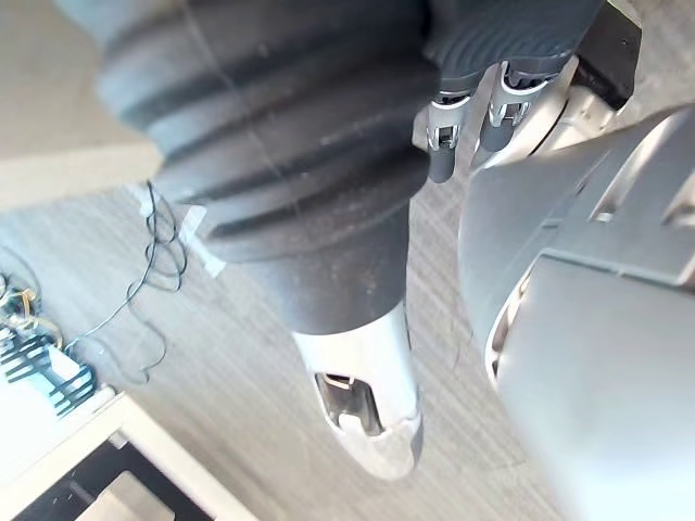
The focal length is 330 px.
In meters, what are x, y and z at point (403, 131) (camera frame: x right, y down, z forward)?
(0.011, -0.026, 0.059)

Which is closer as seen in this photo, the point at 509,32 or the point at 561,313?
the point at 509,32

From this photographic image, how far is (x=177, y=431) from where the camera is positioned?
1287 millimetres

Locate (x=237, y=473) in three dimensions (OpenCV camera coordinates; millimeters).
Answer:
(-391, 757, 1240)

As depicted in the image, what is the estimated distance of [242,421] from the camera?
42.56 inches

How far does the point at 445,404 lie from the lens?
0.744 m

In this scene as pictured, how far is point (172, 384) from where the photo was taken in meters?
1.160

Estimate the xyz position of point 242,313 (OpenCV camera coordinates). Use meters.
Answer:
(-0.260, 0.102, 0.871)

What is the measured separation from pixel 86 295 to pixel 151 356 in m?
0.315

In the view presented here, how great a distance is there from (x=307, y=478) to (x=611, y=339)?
118.8 centimetres

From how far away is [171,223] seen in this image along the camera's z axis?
83.6cm

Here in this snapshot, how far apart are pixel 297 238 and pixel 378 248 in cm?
1.7

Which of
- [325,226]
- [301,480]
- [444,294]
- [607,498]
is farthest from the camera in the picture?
[301,480]

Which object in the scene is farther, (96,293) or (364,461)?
(96,293)

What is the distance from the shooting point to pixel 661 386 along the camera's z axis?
77 millimetres

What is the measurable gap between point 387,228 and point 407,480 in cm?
101.7

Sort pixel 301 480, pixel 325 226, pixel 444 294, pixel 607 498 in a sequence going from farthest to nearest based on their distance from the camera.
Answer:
pixel 301 480 → pixel 444 294 → pixel 607 498 → pixel 325 226

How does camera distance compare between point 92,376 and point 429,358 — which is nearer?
point 429,358

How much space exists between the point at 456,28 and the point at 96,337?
153.4cm

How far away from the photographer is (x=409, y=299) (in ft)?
2.191

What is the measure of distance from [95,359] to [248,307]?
913mm

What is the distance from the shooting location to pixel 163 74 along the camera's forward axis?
4.6 centimetres

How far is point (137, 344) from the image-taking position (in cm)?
113.7
